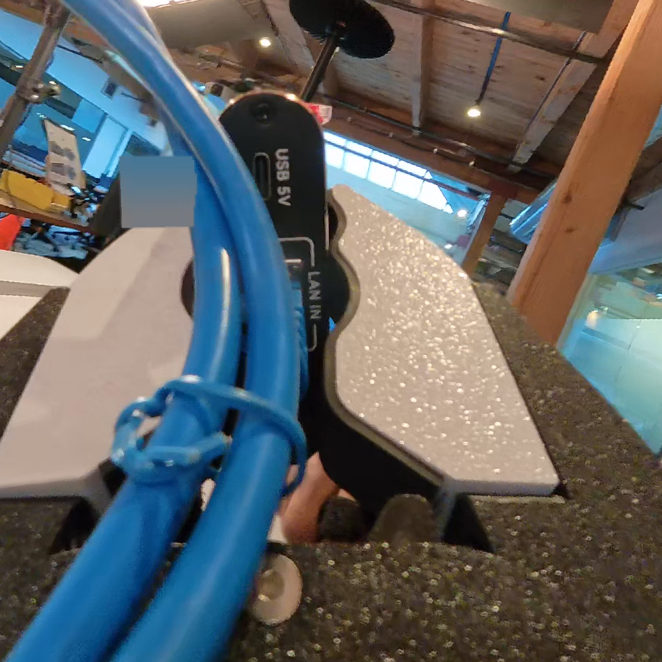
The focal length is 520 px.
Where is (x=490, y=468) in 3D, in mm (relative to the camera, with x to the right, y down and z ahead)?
(19, 15, 71)

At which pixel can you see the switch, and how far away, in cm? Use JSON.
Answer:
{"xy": [289, 184], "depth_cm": 10.0}

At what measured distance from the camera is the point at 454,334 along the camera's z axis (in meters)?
0.087

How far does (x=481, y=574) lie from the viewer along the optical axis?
0.058 meters

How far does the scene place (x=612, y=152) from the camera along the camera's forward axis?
180.0 centimetres

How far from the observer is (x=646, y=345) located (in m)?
4.372

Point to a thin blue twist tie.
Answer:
(185, 436)

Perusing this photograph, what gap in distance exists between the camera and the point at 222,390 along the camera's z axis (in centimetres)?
6.4

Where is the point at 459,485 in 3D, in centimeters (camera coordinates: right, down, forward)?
(1.5, 1.7, 6.9)

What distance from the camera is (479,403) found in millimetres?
78

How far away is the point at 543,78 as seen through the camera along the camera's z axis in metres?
4.521

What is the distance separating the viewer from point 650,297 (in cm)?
503.1
